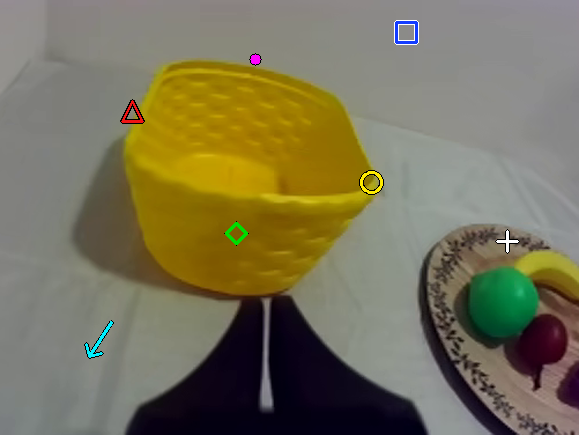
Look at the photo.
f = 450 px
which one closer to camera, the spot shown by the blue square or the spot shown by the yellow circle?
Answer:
It looks like the spot shown by the yellow circle is nearer.
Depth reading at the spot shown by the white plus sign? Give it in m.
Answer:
0.520 m from the camera.
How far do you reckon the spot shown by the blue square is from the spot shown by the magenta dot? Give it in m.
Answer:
Close to 0.237 m.
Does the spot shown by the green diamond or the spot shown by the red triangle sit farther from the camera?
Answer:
The spot shown by the red triangle is deeper.
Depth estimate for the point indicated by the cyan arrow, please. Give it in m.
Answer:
It's roughly 0.281 m from the lens.
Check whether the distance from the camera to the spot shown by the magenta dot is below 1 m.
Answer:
Yep.
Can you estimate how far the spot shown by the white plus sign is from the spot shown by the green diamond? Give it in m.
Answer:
Looks like 0.383 m.
